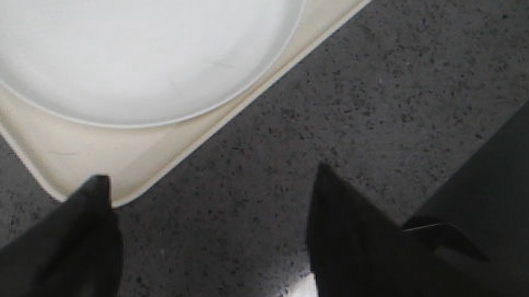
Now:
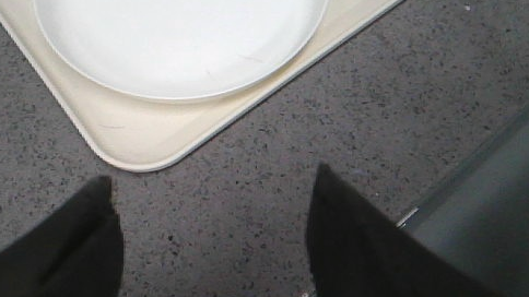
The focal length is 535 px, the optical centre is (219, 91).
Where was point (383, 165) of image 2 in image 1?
[367, 184]
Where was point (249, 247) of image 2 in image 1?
[225, 286]
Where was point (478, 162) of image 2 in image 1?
[468, 176]
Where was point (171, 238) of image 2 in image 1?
[139, 280]
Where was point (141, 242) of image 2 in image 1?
hidden
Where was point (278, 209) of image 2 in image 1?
[255, 241]
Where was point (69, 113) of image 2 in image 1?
[13, 142]
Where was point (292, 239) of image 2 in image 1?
[271, 276]
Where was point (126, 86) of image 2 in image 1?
[78, 104]
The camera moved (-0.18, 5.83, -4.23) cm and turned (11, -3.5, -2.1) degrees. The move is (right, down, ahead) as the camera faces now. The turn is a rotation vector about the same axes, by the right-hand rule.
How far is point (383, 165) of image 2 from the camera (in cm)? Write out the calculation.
In image 1: (367, 184)
Lens distortion: small
Without the rotation = (367, 184) rotated by (-11, 3.5, 2.1) degrees = (407, 304)
Disparity in y = 304 - 165 = 139 px
Pixels from centre = 304 - 91 = 213 px
Depth = (focal length * move down - pixels from centre * move ahead) / disparity = (535 * 5.83 - 213 * (-4.23)) / 139 = (3119.05 - (-900.99)) / 139 = 4020.04 / 139 = 28.9 cm
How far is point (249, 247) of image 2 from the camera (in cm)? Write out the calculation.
In image 1: (225, 286)
Lens distortion: small
Without the rotation = (225, 286) rotated by (-11, 3.5, 2.1) degrees = (250, 414)
Disparity in y = 414 - 247 = 167 px
Pixels from centre = 414 - 91 = 323 px
Depth = (focal length * move down - pixels from centre * move ahead) / disparity = (535 * 5.83 - 323 * (-4.23)) / 167 = (3119.05 - (-1366.29)) / 167 = 4485.34 / 167 = 26.9 cm
